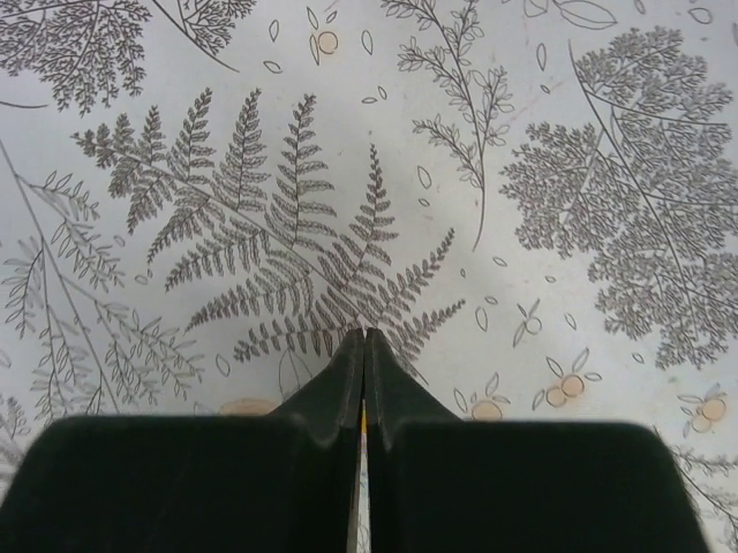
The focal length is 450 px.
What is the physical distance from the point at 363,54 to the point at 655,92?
10.7 centimetres

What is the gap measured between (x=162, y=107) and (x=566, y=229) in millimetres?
158

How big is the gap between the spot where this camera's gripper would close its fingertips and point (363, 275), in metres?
0.034

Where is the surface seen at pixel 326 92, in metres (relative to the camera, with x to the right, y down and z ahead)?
(-0.015, -0.068, 0.163)

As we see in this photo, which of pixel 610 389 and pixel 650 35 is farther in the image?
pixel 610 389

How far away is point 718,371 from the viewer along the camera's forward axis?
18.3cm

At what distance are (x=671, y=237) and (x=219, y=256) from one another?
17.4 centimetres

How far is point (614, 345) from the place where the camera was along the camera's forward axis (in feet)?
0.594

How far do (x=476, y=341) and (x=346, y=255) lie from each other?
2.45 inches

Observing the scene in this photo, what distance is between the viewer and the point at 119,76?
0.162 m

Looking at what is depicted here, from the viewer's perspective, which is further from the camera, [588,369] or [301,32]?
[588,369]

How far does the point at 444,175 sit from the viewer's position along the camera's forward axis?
0.169m

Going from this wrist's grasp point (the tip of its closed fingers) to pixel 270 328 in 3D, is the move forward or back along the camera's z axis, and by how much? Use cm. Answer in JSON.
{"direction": "forward", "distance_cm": 3.1}

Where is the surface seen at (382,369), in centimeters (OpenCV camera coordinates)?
(0.3, 2.0, 10.5)

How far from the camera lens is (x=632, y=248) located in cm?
17.4

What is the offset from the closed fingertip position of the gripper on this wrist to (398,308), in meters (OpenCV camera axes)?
(0.013, -0.009, 0.029)

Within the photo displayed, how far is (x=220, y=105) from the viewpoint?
0.538 ft

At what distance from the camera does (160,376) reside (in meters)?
0.184

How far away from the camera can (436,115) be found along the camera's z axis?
16.5 cm

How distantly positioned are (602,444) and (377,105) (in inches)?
6.00

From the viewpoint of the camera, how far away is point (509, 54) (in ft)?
0.527

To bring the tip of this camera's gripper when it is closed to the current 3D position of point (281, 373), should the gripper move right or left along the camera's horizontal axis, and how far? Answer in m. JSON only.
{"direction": "left", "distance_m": 0.034}

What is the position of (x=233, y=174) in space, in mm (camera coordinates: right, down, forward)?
(-51, -40, 169)

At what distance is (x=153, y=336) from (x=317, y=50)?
0.415ft
